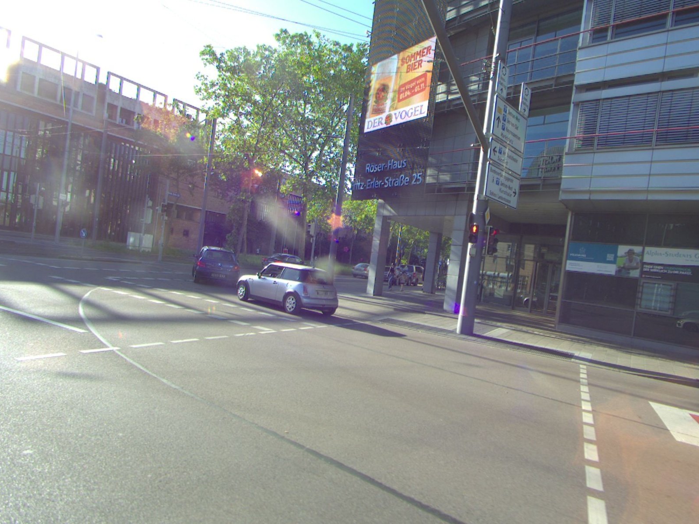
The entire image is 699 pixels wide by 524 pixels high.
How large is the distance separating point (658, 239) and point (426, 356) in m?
10.1

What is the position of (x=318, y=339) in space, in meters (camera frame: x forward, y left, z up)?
(9.06, 0.63, -1.56)

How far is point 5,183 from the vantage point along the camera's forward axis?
1811 inches

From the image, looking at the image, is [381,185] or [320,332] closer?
[320,332]

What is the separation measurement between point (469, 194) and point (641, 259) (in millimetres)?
6485

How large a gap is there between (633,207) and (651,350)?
14.2 ft

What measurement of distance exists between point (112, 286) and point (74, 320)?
601cm

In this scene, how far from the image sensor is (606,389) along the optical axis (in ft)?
24.6

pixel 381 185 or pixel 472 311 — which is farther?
pixel 381 185

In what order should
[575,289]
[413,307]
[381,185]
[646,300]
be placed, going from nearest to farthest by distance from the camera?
[646,300] → [575,289] → [413,307] → [381,185]

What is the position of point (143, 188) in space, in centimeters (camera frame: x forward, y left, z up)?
(5850, 2685, 922)

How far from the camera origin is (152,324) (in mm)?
8252

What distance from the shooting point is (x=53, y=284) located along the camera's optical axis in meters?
11.9

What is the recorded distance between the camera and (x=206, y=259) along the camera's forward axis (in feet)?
57.6

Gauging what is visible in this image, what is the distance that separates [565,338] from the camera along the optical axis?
13.5 metres

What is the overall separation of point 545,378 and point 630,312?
8307mm

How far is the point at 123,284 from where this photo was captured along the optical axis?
1412 centimetres

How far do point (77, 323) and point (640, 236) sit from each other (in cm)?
1560

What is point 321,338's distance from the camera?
30.1 feet

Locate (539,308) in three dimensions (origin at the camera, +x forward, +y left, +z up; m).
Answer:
(24.36, -11.09, -2.61)

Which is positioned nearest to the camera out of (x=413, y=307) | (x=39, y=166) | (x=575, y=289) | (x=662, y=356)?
(x=662, y=356)

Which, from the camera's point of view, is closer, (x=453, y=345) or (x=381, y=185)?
(x=453, y=345)

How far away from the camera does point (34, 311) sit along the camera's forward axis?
26.5ft
